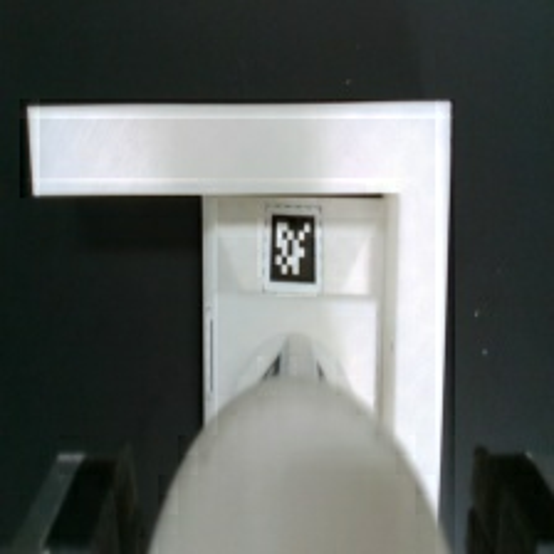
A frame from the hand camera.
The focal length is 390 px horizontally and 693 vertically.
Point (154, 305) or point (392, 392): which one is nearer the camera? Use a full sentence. Out of point (154, 305) and point (392, 392), closest to the camera is point (392, 392).
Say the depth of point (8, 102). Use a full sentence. In this image, the depth of point (8, 102) is roughly 19.0 cm.
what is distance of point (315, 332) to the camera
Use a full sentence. Point (315, 332) sits 18.3 cm from the camera.
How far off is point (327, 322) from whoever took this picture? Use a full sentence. From the lens, point (327, 322) is about 18.3 cm away.
